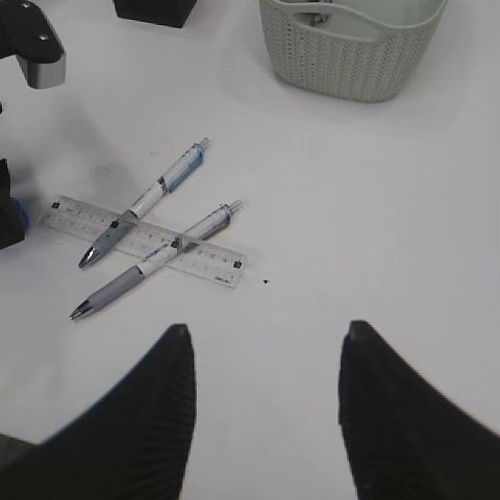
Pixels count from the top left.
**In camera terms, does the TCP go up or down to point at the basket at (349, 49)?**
In the camera picture, the jaws need to travel toward the basket at (349, 49) by going up.

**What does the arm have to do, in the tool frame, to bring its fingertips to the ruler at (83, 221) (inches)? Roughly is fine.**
Measured from the fingertips in the gripper's frame, the ruler at (83, 221) lies 5 inches left, 3 inches down and 10 inches forward.

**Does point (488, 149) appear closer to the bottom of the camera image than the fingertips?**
No.

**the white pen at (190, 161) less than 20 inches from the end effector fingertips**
Yes.

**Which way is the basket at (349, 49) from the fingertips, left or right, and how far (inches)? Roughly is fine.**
The side offset from the fingertips to the basket at (349, 49) works out to 3 inches right.

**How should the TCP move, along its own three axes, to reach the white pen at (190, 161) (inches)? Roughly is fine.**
The hand-frame displacement from the fingertips to the white pen at (190, 161) is 2 inches left, 2 inches down and 12 inches forward.

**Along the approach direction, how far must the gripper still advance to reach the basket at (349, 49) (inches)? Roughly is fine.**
Along the gripper's pointing direction, the basket at (349, 49) lies ahead of the fingertips by 13 inches.

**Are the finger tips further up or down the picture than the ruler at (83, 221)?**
In the picture, the finger tips appear further down.

